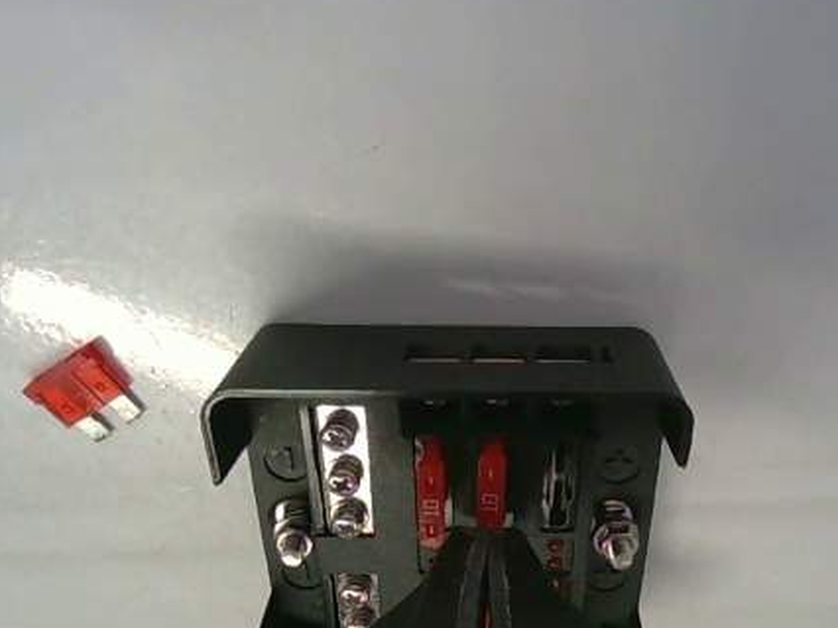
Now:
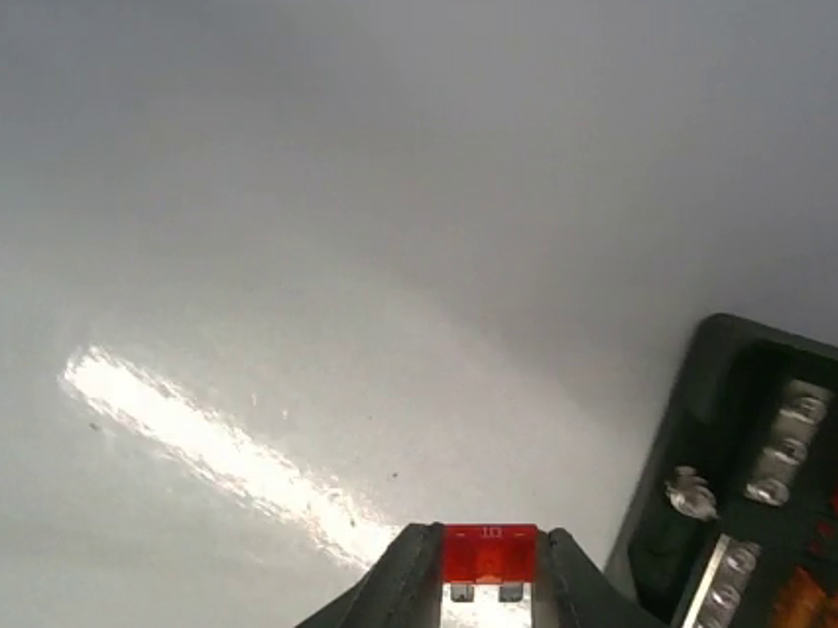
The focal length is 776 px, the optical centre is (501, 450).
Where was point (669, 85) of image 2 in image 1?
out of view
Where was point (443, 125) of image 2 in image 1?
out of view
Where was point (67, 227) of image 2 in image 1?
out of view
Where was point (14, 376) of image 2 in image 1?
out of view
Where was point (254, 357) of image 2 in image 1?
out of view
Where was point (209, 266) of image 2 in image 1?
out of view
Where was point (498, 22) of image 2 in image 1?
out of view
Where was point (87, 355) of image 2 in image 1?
out of view
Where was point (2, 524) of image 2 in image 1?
out of view
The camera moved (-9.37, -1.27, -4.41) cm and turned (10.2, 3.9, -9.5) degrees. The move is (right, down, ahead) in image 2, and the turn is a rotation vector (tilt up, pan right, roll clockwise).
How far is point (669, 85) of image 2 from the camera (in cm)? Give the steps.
Same point in image 1: out of view, so can't triangulate
Estimated depth ≈ 17.2 cm
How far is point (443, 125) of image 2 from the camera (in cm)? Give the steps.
Same point in image 1: out of view, so can't triangulate
Estimated depth ≈ 17.5 cm
